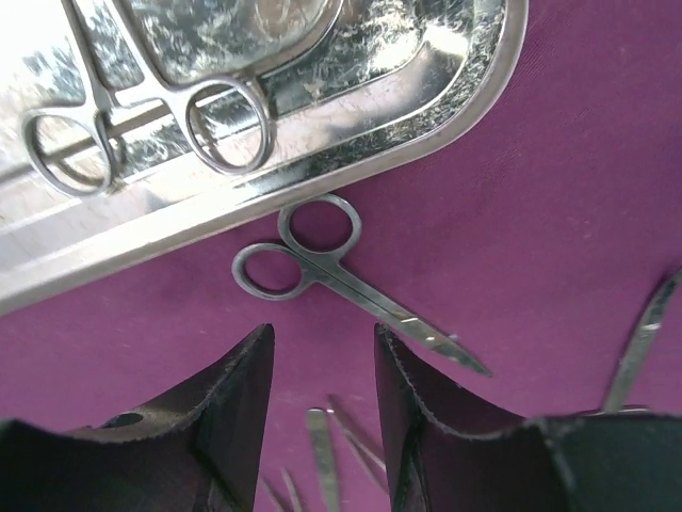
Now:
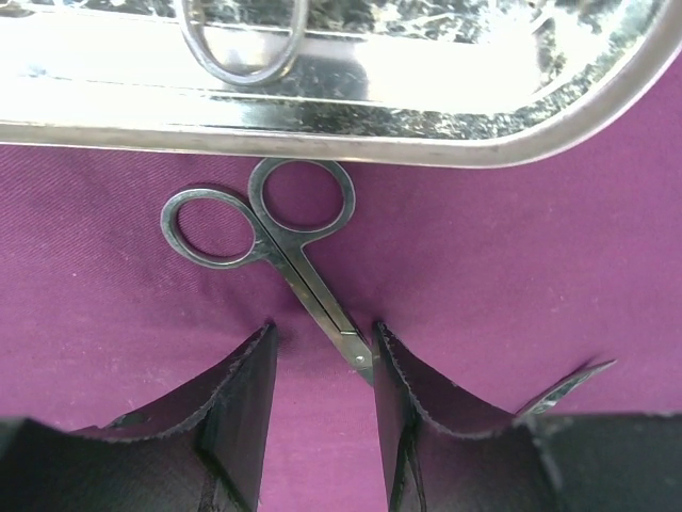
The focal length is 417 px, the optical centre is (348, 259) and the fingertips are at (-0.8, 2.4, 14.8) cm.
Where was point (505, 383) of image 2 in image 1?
[588, 318]
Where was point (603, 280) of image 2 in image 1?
[620, 191]
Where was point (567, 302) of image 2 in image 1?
[596, 224]
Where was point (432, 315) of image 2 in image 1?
[472, 278]
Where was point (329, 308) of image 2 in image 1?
[384, 304]
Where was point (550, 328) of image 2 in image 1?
[594, 253]
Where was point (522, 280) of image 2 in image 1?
[537, 220]
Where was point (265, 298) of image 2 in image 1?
[332, 310]
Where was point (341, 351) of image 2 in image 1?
[413, 334]
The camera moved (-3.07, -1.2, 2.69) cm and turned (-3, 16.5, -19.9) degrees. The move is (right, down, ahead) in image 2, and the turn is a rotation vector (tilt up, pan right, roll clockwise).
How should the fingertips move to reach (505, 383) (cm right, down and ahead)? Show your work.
Same point in image 1: (588, 318)
Lens distortion: small
With the camera's turn undone = (588, 318) rotated by (3, -16.5, 19.9) degrees = (422, 341)
Parallax in x = 422 − 505 = -83 px
Pixels from centre = 422 − 348 = 74 px
Depth = (focal length × move right − pixels from centre × move ahead) ÷ parallax = (417 × (-3.07) − 74 × 2.69) ÷ (-83) = (-1280.19 − 199.06) ÷ (-83) = -1479.25 ÷ (-83) = 17.8 cm
Right of the camera = (x − centre x) × depth ÷ focal length = (505 − 348) × 17.8 ÷ 417 = 6.7 cm
Down from the camera = (y − centre y) × depth ÷ focal length = (383 − 259) × 17.8 ÷ 417 = 5.3 cm
From the fingertips = (right, down, depth) − fingertips = (6.7, 5.3, 17.8) − (-0.8, 2.4, 14.8) = (7.5, 2.9, 3.0) cm
Is that point where the fingertips would close? no
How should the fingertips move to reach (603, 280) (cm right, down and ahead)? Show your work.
Same point in image 1: (620, 191)
Lens distortion: small
With the camera's turn undone = (620, 191) rotated by (3, -16.5, 19.9) degrees = (484, 245)
Parallax in x = 484 − 603 = -119 px
Pixels from centre = 484 − 348 = 136 px
Depth = (focal length × move right − pixels from centre × move ahead) ÷ parallax = (417 × (-3.07) − 136 × 2.69) ÷ (-119) = (-1280.19 − 365.84) ÷ (-119) = -1646.03 ÷ (-119) = 13.8 cm
Right of the camera = (x − centre x) × depth ÷ focal length = (603 − 348) × 13.8 ÷ 417 = 8.4 cm
Down from the camera = (y − centre y) × depth ÷ focal length = (280 − 259) × 13.8 ÷ 417 = 0.7 cm
From the fingertips = (right, down, depth) − fingertips = (8.4, 0.7, 13.8) − (-0.8, 2.4, 14.8) = (9.2, -1.7, -1.0) cm
Is that point where the fingertips would close? no
